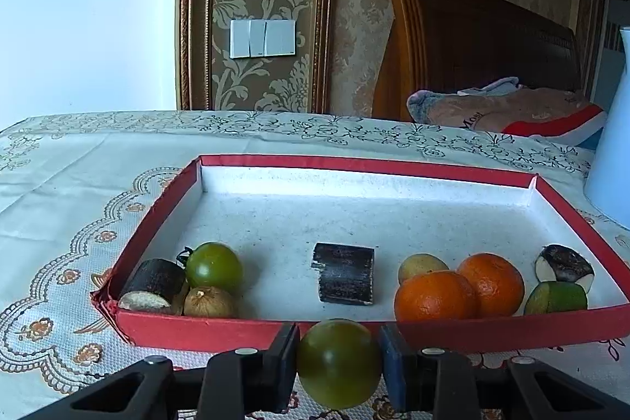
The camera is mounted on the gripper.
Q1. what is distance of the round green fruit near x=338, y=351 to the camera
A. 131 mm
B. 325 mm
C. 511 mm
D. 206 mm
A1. A

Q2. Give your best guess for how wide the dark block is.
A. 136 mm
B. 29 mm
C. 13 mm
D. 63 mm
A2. B

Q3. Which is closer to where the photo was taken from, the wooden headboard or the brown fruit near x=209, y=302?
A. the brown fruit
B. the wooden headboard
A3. A

